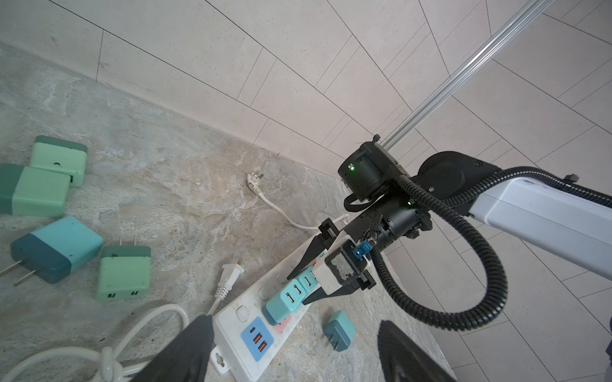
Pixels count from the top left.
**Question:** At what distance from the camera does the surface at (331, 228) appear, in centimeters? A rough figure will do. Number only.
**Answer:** 32

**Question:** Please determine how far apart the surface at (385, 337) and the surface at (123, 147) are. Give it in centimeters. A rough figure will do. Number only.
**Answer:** 39

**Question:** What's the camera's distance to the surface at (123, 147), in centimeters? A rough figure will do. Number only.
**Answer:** 31

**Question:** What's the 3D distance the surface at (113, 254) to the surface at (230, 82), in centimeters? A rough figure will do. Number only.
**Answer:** 39

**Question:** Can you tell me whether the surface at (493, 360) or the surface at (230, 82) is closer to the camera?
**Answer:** surface at (230, 82)

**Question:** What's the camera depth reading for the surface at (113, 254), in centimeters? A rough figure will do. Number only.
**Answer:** 21

